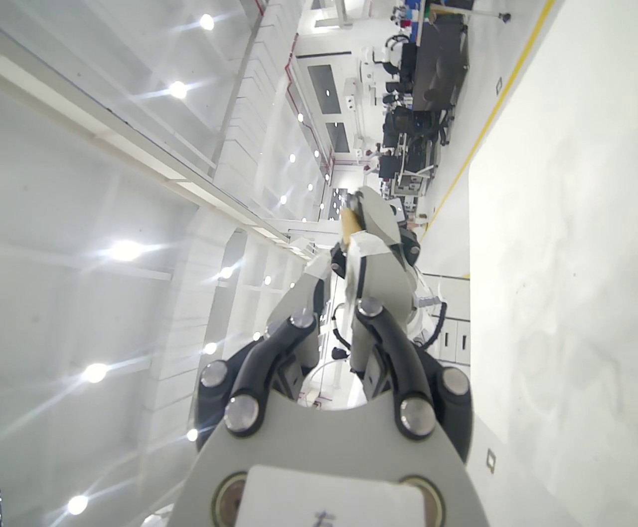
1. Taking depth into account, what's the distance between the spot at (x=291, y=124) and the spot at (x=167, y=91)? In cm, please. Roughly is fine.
269 cm
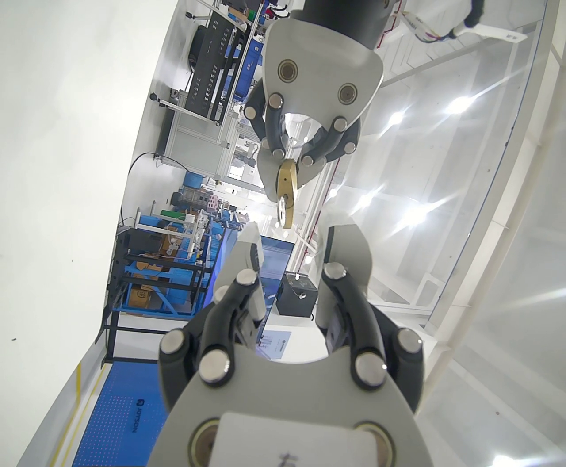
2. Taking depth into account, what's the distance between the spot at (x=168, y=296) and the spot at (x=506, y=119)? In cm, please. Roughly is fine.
489 cm
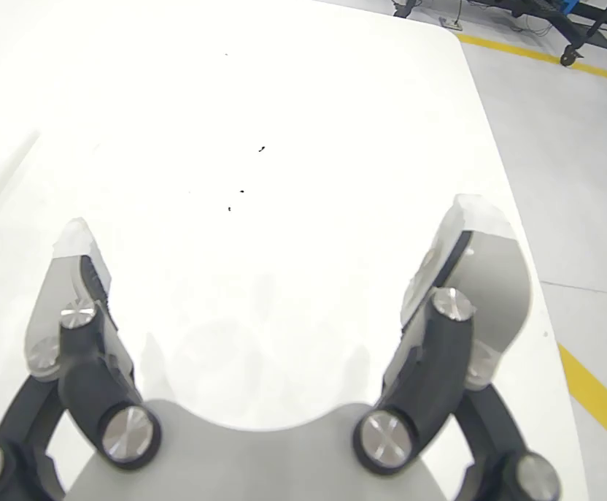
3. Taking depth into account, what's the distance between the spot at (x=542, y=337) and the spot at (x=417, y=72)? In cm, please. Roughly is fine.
28 cm
